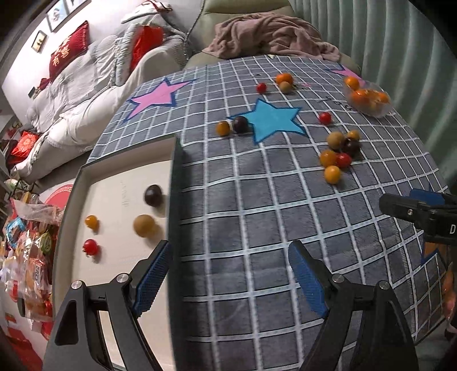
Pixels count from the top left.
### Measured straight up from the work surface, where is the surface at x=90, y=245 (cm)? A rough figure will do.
2

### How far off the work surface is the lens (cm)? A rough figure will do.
17

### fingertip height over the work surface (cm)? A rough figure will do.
4

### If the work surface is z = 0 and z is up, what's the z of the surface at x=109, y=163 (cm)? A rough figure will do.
2

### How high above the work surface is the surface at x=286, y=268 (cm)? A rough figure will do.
0

